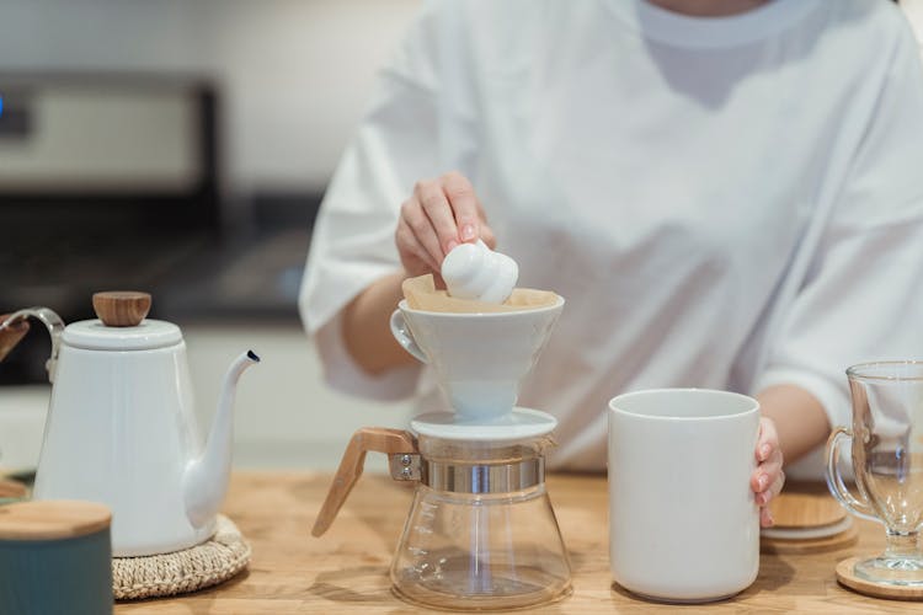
(1) What's the distance to the woven round trivet at [182, 566] from the camera position? (in meters)
Solution: ~1.35 meters
(2) depth of the kettle spout at [215, 453]
(in meters)
Solution: ~1.34 meters
(3) Can you tell if the kettle lid at [121, 325] is closer to the camera than the surface at [428, 96]? Yes or no?
Solution: Yes
(4) How far is the surface at [166, 416] from me, looking through this camera? (in meters)
Solution: ~1.34 meters
(5) Work out how far the kettle spout at [215, 453] is from the woven round trivet at [182, 566]. (in meters)
Solution: ~0.08 meters
(6) does the surface at [716, 84] exceed 4.2 meters in distance from the camera
Yes or no?
Solution: No
(7) Could you work out the distance between the kettle lid at [121, 325] and the surface at [716, 84]? (in meters)
Solution: ~0.58 meters
(8) Using depth, how far is the surface at [506, 518] from the surface at [428, 96]? (in meters)
Solution: ~0.51 meters
